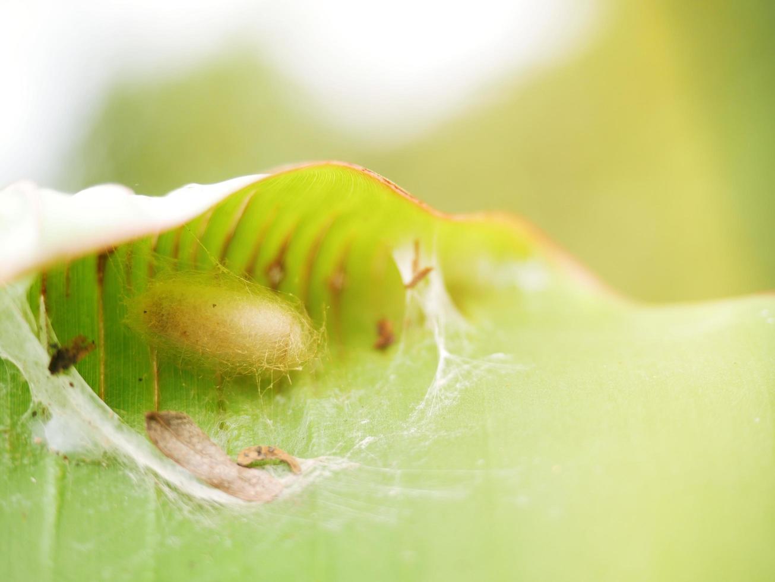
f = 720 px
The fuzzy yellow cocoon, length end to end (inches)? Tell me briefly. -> Around 0.8 in long.
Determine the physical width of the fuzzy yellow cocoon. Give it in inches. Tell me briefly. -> About 0.4 in across.
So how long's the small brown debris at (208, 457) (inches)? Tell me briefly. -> It measures roughly 0.6 in.
